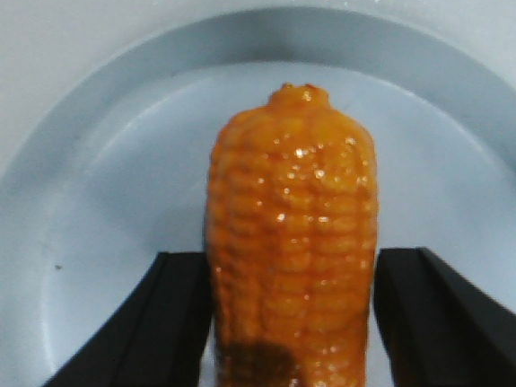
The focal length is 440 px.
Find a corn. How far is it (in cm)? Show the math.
Position in the image: (292, 219)
Edge pixels: (206, 237), (375, 237)
Size in pixels = 375 - 206 = 169 px
Physical size ≈ 4.0 cm
Depth = focal length * physical size / size in pixels = 440 * 4.0 / 169 = 10.4 cm
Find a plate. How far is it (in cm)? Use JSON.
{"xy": [102, 191], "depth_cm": 13.1}
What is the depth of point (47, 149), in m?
0.122
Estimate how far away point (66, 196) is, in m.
0.126
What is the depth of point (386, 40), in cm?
13.2
